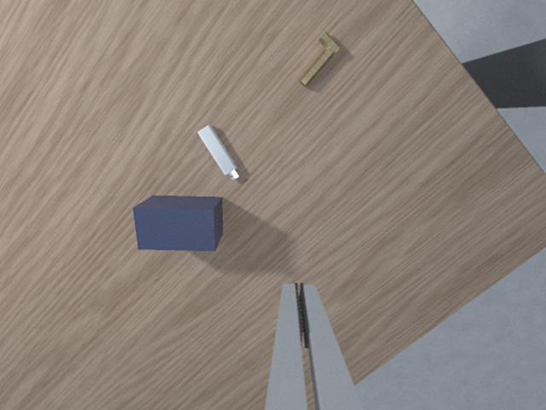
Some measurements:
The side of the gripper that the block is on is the left.
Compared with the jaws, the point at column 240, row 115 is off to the left.
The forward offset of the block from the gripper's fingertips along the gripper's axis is 4.6 inches.
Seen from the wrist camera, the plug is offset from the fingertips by 2.2 inches left.
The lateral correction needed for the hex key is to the right.
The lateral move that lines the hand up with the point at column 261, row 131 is 0.8 inches left.
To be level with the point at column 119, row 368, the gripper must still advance 5.9 inches.
